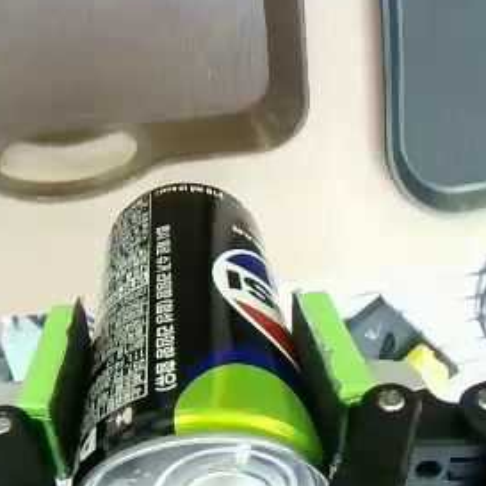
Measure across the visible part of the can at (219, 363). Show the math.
Actual span: about 4.0 cm
Opposite edges: (92, 366), (297, 362)
Span in the image = sqrt((297 - 92)^2 + (366 - 362)^2) = 205 px
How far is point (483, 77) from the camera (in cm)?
38.1
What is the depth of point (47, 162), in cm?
38.5
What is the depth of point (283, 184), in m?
0.406
